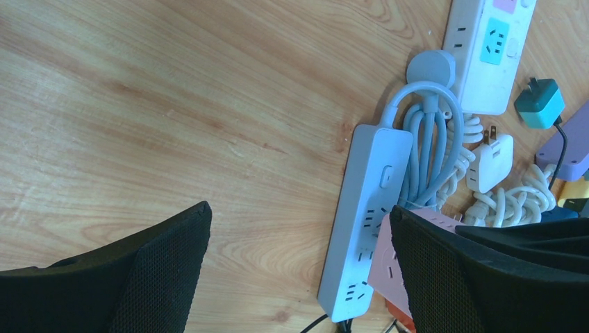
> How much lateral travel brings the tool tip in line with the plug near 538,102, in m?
0.266 m right, roughly.
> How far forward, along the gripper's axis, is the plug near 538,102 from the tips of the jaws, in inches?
Around 7.7 in forward.
